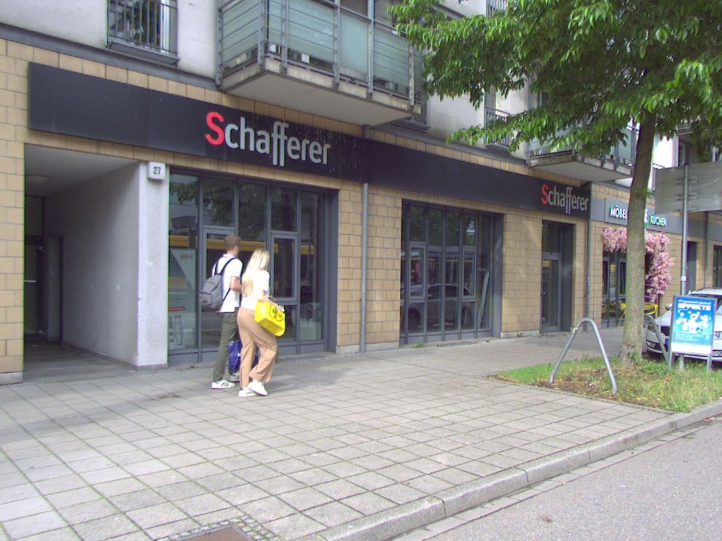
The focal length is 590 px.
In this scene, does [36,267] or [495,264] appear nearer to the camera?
[36,267]

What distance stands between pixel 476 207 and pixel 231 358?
26.8 ft

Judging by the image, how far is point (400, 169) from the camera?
1175 cm

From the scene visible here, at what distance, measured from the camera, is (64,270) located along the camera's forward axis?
11.2 meters

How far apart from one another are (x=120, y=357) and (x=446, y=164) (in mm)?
7533

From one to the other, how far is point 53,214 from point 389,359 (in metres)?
7.34

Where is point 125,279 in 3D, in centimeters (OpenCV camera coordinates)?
(-356, 13, 884)

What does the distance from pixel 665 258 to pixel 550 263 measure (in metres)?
5.37

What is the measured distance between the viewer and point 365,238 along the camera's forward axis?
1124 centimetres

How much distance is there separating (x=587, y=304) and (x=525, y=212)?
3.93 meters

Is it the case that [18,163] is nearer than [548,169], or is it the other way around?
[18,163]

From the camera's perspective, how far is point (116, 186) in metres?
9.18

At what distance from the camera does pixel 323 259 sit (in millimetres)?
11178

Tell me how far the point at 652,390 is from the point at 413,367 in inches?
132

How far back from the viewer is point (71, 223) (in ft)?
35.8

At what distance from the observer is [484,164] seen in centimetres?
1363

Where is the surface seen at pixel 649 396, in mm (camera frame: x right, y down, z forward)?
(3682, 1557, 7628)

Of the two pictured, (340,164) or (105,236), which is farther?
(340,164)

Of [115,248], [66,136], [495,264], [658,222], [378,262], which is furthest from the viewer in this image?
[658,222]

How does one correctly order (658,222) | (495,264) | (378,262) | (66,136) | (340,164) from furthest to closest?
(658,222) → (495,264) → (378,262) → (340,164) → (66,136)

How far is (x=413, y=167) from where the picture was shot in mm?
11982

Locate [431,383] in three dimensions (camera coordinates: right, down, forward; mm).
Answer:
(969, 1498, 8125)

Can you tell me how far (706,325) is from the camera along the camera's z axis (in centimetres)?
956
